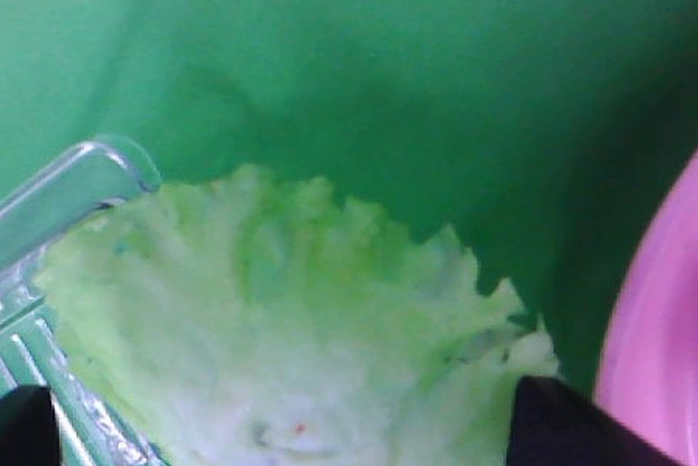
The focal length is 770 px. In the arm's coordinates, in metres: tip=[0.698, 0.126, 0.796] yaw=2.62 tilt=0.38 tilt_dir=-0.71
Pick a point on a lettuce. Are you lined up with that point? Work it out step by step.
Lettuce: at (253, 300)
Going straight down, the gripper lands at: (304, 403)
Error right in the picture ≈ -0.010 m
Error up in the picture ≈ 0.017 m
Picture right, in the arm's axes = (cos(yaw), sin(yaw)) = (cos(2.62), sin(2.62)) = (-0.867, 0.498)
Picture up, in the arm's axes = (-sin(yaw), cos(yaw)) = (-0.498, -0.867)
Move = error right × picture right + error up × picture up = -0.010 × (-0.867, 0.498) + 0.017 × (-0.498, -0.867) = (0.000, -0.020) m
New position = tip + move = (0.698, 0.126) + (0.000, -0.020) = (0.698, 0.106) m
Distance to move = √(0.000² + (-0.020)²) = 0.02000 m
Lined up (within 0.02 m)? 0.02000 ≥ 0.02, so no
